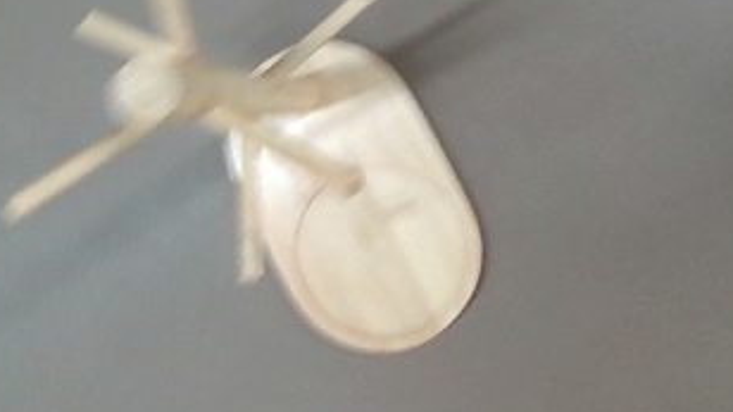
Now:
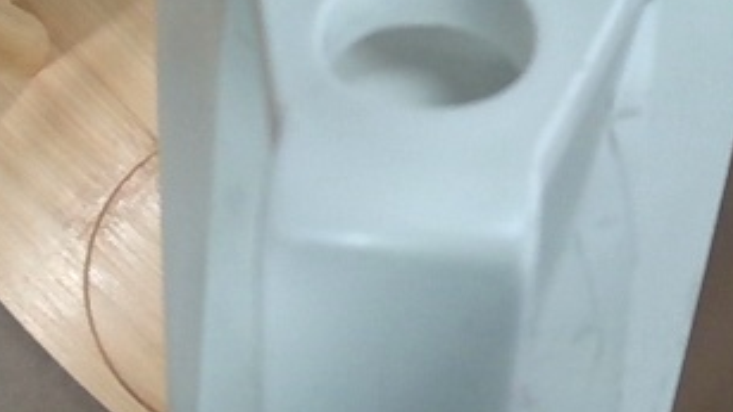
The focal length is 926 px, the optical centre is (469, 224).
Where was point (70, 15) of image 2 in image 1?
[333, 88]
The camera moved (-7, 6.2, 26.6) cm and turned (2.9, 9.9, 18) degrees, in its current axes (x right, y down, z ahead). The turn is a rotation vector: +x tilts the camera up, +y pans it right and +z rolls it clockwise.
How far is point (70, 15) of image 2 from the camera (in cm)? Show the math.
Same point in image 1: (333, 88)
Lens distortion: small
With the camera's turn undone = (333, 88) rotated by (-2.9, -9.9, -18) degrees = (137, 206)
Shift in y = 206 − 15 = 191 px
Pixels from centre = 206 − 224 = -18 px
Depth = (focal length × move down − pixels from centre × move ahead) / shift = (926 × 6.2 − (-18) × 26.6) / 191 = (5741.2 − (-478.8)) / 191 = 6220 / 191 = 32.6 cm
